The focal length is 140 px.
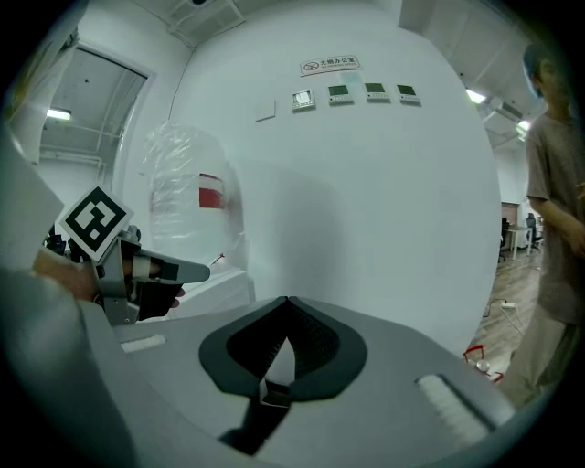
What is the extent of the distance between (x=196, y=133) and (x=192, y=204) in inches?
8.66

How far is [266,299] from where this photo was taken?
1.594ft

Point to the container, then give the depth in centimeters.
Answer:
(187,197), 30.9 centimeters

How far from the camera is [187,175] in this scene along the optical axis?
0.304m

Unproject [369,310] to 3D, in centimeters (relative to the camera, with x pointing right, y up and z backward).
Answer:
(24.9, -25.2, -37.6)

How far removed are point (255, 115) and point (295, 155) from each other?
0.883 feet

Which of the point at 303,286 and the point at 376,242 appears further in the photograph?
the point at 303,286

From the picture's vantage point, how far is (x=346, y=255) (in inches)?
15.39

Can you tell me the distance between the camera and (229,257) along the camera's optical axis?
48.7 cm

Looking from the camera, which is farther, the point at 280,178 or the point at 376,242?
the point at 280,178

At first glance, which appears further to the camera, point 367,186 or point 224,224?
point 224,224

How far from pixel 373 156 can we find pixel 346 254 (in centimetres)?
30.4

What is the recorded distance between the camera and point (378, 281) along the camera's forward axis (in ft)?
1.197

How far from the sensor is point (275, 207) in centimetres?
45.0

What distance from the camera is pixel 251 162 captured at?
0.466 metres

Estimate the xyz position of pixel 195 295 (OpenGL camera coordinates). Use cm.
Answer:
(-23.7, -15.6, -28.0)

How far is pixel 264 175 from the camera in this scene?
455 millimetres

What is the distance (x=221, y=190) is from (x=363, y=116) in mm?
517
